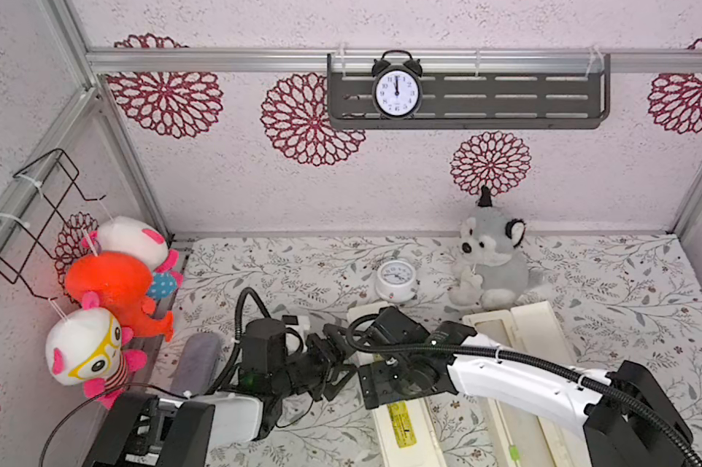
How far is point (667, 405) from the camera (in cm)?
53.7
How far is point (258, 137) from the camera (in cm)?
108.4
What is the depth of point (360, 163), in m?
1.144
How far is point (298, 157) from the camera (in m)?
1.130
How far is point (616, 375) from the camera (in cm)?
53.6
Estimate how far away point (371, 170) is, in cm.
115.4
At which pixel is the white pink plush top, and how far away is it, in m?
(134, 237), 0.965 m
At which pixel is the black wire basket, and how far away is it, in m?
(36, 194), 0.794 m
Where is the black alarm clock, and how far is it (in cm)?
(395, 84), 91.1 cm
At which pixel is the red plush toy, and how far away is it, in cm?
(120, 281), 89.0 cm
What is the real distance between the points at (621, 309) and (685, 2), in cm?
55.9
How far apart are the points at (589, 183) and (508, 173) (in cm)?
18.2
